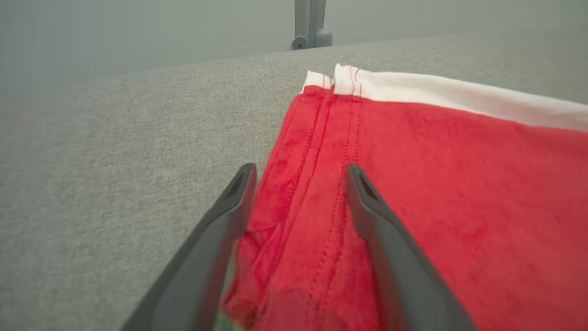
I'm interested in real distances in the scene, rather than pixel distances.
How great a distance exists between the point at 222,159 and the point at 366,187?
0.222ft

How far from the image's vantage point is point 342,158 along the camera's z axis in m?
0.11

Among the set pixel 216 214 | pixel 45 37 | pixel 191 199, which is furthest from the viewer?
pixel 45 37

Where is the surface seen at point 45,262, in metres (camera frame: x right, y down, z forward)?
(-0.097, 0.040, 0.082)

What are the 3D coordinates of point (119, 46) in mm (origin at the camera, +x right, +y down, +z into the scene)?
(-303, -198, 380)

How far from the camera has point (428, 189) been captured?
3.90 inches

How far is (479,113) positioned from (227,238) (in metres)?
0.15

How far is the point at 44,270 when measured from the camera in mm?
80

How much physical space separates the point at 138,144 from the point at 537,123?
21.9 cm

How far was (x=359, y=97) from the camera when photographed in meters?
0.14

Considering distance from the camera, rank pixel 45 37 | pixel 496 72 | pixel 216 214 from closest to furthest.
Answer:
pixel 216 214
pixel 496 72
pixel 45 37

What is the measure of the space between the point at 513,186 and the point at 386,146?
6.0 cm

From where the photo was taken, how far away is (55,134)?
0.397 ft

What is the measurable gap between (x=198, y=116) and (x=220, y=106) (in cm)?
1.4

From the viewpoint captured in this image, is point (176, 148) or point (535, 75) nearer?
point (176, 148)

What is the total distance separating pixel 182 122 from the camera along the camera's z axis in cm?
12.6

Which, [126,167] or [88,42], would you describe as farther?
[88,42]

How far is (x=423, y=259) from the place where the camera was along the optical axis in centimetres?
6.4

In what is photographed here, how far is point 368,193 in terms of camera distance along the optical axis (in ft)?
0.30

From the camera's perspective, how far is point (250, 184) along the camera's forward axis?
9.5cm

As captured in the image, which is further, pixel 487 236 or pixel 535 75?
pixel 535 75

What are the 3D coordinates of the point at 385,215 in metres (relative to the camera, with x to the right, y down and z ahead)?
(0.032, 0.019, 0.078)

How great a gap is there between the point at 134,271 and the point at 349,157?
10.0 centimetres
